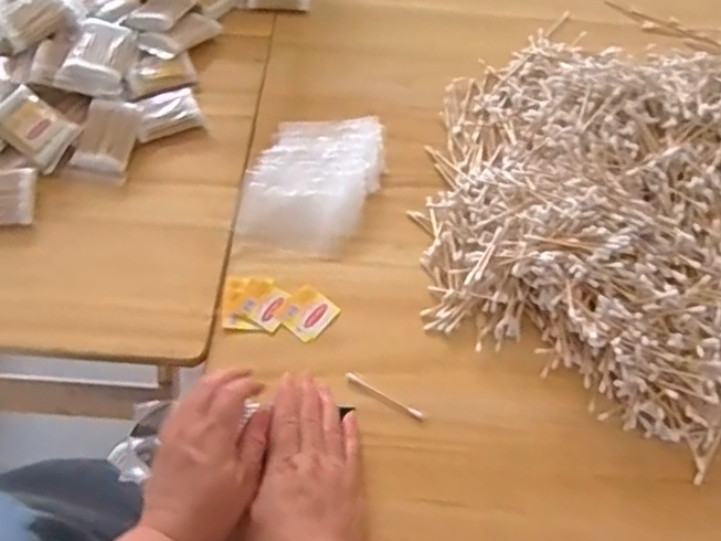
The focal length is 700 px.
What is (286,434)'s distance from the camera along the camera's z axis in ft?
1.744

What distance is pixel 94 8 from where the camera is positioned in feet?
2.530

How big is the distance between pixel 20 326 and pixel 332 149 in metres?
0.344

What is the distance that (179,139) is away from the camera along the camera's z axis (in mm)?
743

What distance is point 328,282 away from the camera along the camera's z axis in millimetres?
654

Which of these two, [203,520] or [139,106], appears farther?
[139,106]

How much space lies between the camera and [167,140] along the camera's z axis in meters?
0.740

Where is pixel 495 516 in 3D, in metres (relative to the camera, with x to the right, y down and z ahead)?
(0.104, 0.189, 0.543)

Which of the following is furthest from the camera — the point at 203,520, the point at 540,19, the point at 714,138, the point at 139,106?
the point at 540,19

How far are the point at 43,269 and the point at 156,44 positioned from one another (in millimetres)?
294

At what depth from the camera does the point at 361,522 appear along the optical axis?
0.537 meters

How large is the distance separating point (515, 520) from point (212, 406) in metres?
0.246

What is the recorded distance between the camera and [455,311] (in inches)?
24.94

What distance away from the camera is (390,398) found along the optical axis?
604mm

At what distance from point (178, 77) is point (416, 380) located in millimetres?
430

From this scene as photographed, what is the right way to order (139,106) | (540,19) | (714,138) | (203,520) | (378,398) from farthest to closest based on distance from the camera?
(540,19) → (139,106) → (714,138) → (378,398) → (203,520)

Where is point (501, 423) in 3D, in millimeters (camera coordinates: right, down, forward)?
(118, 128, 592)

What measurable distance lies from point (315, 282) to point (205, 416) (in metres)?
0.189

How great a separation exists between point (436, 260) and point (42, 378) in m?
0.721

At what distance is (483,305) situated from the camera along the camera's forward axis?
632 millimetres

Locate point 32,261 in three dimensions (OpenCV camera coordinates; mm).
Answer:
(-312, -9, 666)

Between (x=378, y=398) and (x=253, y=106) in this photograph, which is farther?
(x=253, y=106)

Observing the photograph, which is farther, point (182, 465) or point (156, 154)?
point (156, 154)
